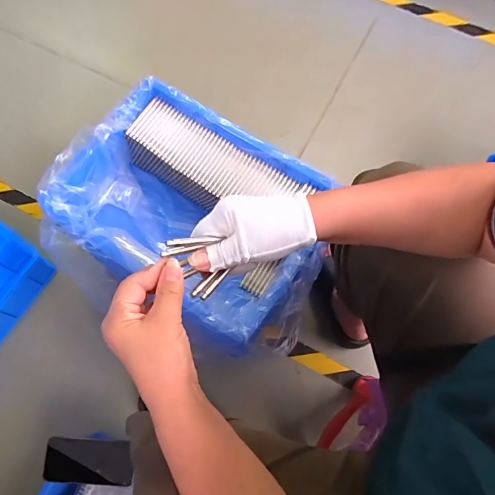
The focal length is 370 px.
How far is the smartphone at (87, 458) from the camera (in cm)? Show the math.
Edges: (44, 458), (131, 464)
True size across the view: about 15.6 cm
Apparent size = sqrt((131 - 44)^2 + (464 - 458)^2) = 87 px
Depth = focal length * true size / apparent size = 370 * 15.6 / 87 = 66.3 cm
